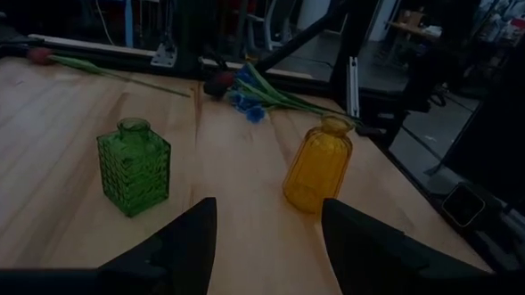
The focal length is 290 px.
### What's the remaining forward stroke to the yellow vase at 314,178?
207 millimetres

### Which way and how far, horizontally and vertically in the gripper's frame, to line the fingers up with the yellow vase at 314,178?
66 millimetres to the right; 73 millimetres down

